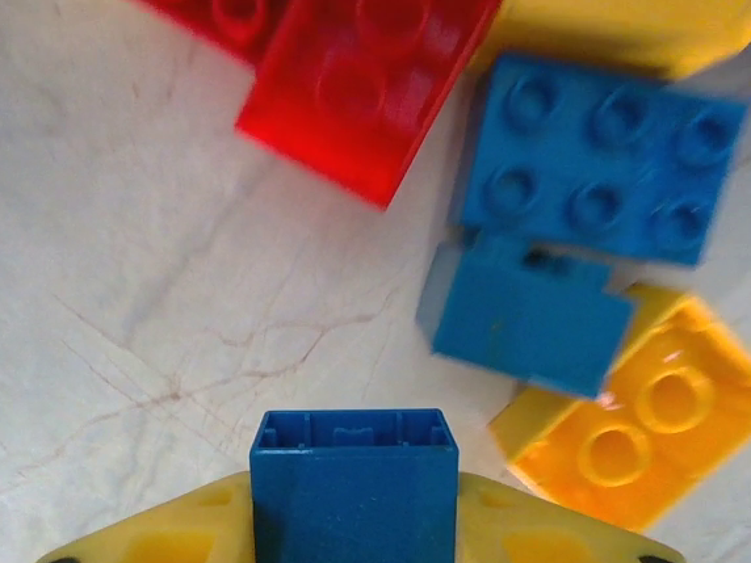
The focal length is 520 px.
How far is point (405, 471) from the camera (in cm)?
7.4
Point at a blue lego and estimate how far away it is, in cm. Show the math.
Position in the image: (355, 487)
Edge pixels: (254, 515), (454, 515)
Size in pixels = 454 - 254 = 200 px
Real size ~ 2.9 cm
Depth = focal length * real size / size in pixels = 520 * 2.9 / 200 = 7.5 cm
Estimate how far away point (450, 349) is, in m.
0.091
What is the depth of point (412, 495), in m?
0.075
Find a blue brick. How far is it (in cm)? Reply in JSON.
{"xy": [515, 310], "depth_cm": 8.9}
